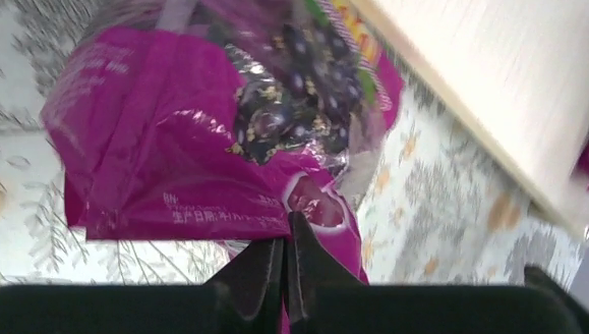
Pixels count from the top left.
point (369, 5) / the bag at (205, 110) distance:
11.0 centimetres.
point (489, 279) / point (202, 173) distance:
47.9 centimetres.
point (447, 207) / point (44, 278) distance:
32.1 centimetres.
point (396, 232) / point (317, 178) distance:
23.7 centimetres.
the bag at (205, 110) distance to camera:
10.8 centimetres.
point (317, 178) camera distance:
13.7 centimetres.
